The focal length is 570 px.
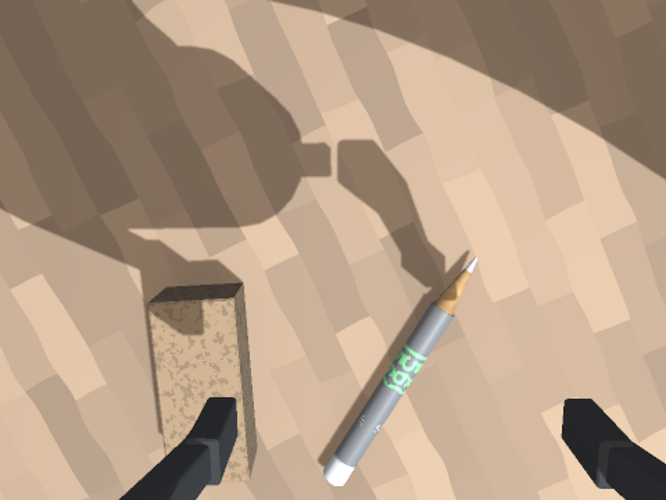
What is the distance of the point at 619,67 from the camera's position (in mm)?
219

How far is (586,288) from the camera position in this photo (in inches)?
9.22

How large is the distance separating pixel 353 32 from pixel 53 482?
227 mm

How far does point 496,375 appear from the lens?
240 millimetres

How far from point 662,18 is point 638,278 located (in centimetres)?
10.2

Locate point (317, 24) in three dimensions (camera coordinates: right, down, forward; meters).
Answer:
(-0.006, -0.086, 0.216)

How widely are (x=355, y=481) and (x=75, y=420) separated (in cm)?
12.3

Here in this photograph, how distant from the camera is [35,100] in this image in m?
0.219

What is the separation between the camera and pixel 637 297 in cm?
23.5

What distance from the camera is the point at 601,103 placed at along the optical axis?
22.2 cm

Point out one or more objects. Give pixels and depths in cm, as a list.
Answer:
- pen (396, 381): 22.9 cm
- box (203, 364): 21.0 cm

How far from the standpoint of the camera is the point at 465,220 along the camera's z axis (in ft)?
0.751

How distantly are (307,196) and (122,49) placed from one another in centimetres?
9.0

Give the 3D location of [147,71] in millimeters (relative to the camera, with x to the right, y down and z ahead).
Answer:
(-71, -68, 218)

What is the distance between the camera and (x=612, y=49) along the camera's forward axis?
21.8cm
